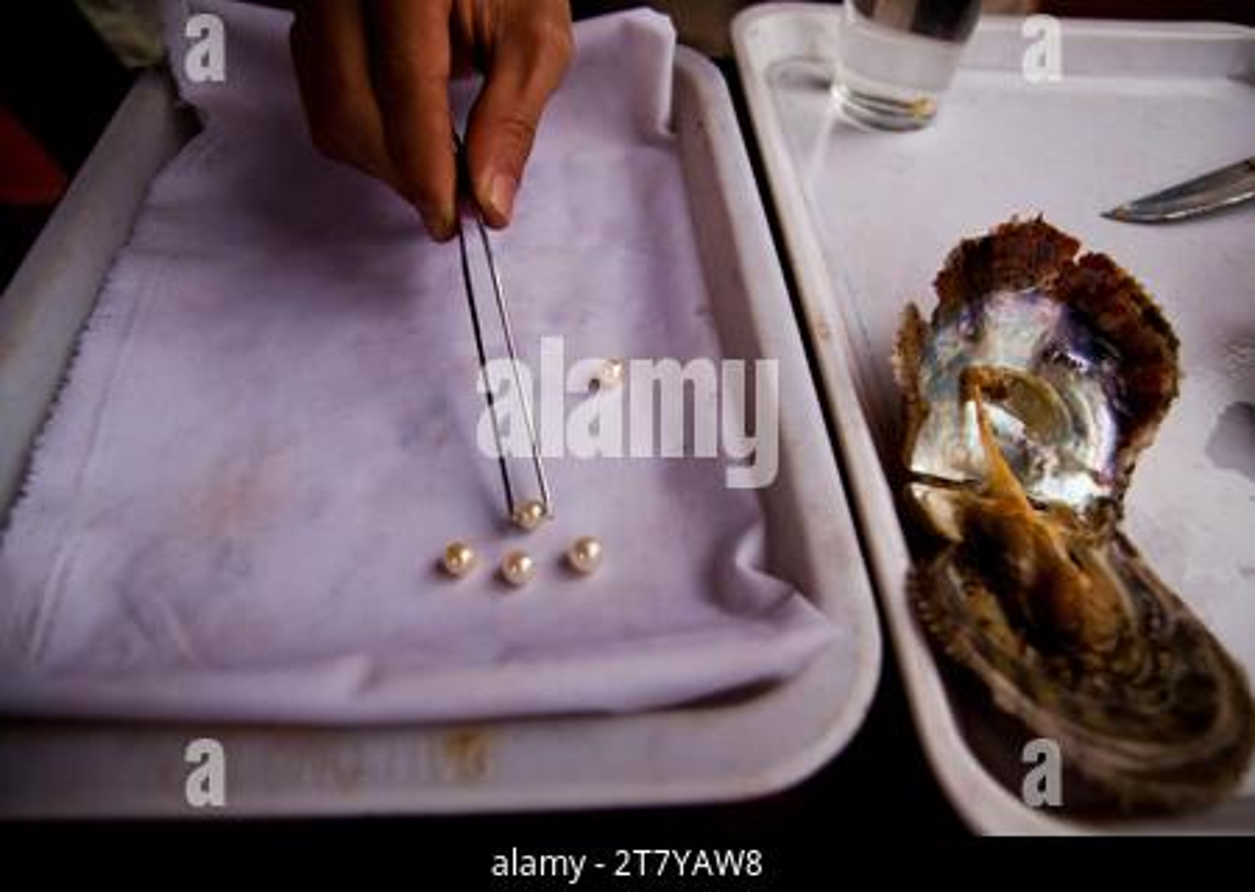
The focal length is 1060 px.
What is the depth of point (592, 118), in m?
0.332
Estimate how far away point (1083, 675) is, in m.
0.222
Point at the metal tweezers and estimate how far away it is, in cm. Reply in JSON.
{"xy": [508, 344], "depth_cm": 27.8}
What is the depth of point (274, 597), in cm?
23.0
